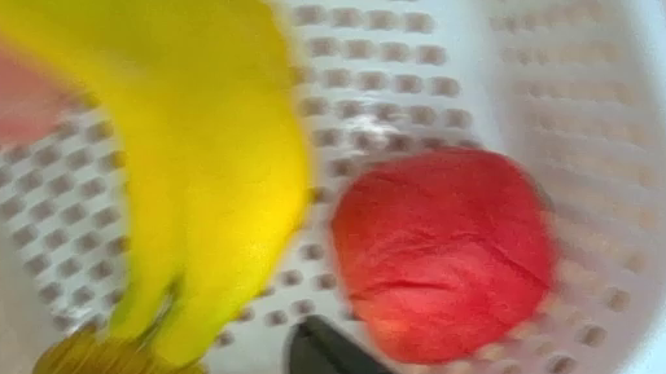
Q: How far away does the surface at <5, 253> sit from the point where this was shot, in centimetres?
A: 30.0 centimetres
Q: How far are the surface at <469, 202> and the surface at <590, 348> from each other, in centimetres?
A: 5.0 centimetres
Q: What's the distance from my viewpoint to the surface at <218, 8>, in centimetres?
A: 24.5 centimetres
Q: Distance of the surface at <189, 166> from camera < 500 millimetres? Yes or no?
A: yes
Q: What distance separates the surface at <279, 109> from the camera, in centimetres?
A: 24.7 centimetres
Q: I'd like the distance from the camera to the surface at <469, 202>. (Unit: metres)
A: 0.253 metres
